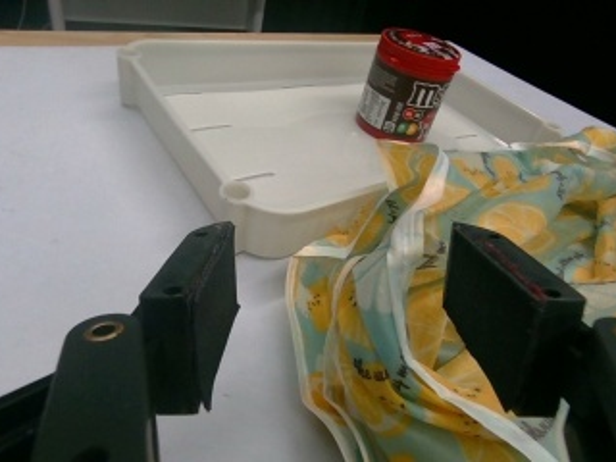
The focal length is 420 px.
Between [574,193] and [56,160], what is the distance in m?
0.30

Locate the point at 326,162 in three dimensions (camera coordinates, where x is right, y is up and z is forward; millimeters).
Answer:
(13, 50, 308)

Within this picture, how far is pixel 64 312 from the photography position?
0.17 metres

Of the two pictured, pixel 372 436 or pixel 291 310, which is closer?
pixel 372 436

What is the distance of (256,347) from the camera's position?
182 mm

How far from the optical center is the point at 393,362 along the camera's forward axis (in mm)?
123

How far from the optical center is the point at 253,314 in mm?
195

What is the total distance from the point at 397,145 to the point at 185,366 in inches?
6.49

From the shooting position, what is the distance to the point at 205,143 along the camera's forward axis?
0.29m

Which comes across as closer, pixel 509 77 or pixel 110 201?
pixel 110 201

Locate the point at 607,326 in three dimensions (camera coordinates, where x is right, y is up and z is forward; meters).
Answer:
(0.047, -0.015, 0.066)

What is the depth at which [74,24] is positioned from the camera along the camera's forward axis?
145.4cm

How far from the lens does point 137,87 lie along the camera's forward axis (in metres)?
0.28

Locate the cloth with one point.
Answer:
[570, 214]

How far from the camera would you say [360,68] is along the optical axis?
1.453 ft

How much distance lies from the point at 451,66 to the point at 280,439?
0.28m

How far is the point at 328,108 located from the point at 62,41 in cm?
24.2

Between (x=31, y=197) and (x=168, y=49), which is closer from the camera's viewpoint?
(x=31, y=197)
